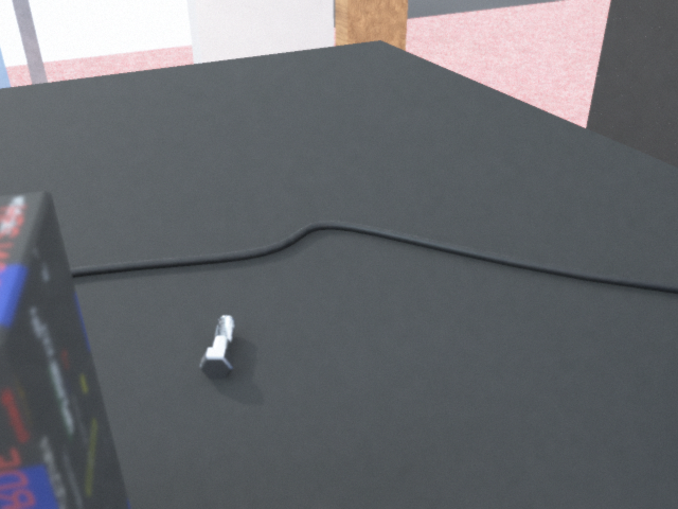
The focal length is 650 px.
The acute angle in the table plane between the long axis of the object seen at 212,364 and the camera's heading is 0 degrees.
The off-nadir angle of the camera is 59 degrees.
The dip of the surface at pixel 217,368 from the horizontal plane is 90 degrees.
